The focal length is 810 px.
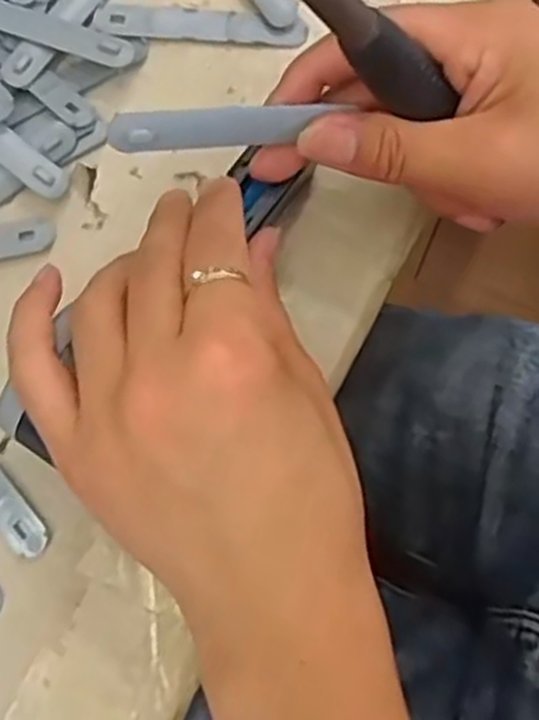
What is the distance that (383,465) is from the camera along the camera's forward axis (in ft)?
1.803

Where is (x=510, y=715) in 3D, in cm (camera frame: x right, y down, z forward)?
(11.5, 17.0, 44.5)

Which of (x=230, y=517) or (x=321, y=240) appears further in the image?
(x=321, y=240)

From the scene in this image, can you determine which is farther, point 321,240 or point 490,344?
point 490,344

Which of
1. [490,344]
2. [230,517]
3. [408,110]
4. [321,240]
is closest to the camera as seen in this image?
[230,517]

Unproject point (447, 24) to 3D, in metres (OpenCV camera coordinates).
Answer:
(0.060, -0.112, 0.264)

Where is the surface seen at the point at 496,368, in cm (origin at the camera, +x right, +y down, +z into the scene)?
(13.7, 0.2, 52.1)

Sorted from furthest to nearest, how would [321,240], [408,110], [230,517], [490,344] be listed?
1. [490,344]
2. [321,240]
3. [408,110]
4. [230,517]

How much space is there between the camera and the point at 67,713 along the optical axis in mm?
316

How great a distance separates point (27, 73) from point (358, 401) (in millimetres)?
314

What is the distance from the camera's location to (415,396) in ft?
1.740

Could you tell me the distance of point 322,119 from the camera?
0.279 metres

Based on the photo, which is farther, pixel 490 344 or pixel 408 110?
pixel 490 344

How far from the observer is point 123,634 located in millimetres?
322

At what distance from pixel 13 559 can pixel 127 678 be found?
0.201 ft

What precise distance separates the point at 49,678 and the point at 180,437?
143 millimetres

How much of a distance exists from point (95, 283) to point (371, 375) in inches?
11.83

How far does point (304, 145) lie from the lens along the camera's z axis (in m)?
0.282

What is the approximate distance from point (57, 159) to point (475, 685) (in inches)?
13.73

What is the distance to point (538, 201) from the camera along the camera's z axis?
0.920 feet

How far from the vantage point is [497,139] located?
0.890ft

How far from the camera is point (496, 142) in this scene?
272 millimetres
